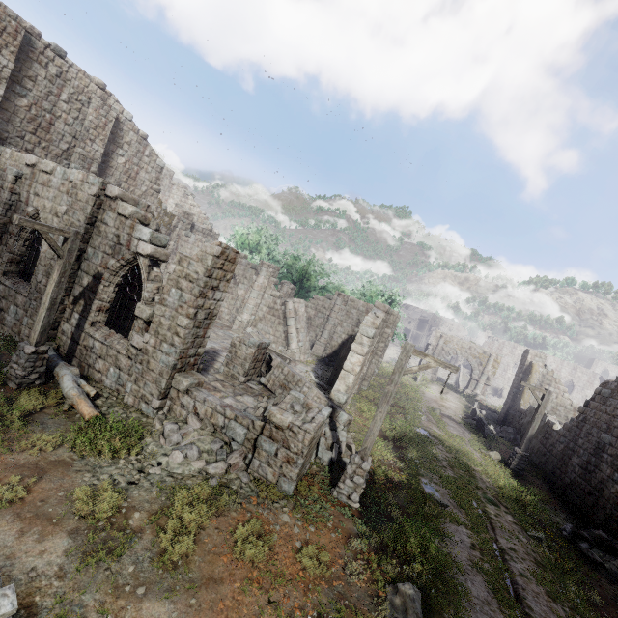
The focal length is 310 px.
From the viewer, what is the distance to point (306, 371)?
20219 mm

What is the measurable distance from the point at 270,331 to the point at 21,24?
20781 mm

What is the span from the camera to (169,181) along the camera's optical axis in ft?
113

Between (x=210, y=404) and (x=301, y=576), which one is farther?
(x=210, y=404)

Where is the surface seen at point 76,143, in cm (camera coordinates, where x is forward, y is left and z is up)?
(1841, 1383, 986)

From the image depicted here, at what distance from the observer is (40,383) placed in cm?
922

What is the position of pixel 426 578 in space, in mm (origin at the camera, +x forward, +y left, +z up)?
(6875, -2610, -6005)

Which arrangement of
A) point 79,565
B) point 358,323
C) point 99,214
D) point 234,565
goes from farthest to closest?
point 358,323, point 99,214, point 234,565, point 79,565

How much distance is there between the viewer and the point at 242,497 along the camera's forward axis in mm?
7379

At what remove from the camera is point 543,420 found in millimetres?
20453

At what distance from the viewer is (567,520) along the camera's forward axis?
1316 centimetres

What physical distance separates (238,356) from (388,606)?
1017 cm

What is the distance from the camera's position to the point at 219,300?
33.6 feet

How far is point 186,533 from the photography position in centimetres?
589

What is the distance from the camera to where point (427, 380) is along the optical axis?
35250 mm

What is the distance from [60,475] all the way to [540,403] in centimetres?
2025

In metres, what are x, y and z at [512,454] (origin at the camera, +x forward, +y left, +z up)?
(16.89, -11.11, -7.94)

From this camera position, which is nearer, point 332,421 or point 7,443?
point 7,443

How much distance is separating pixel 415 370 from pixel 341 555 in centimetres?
468

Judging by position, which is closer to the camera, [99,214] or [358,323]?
[99,214]

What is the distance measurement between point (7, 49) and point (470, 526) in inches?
1071

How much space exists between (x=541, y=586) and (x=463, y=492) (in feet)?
10.7

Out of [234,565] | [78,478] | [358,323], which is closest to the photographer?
[234,565]
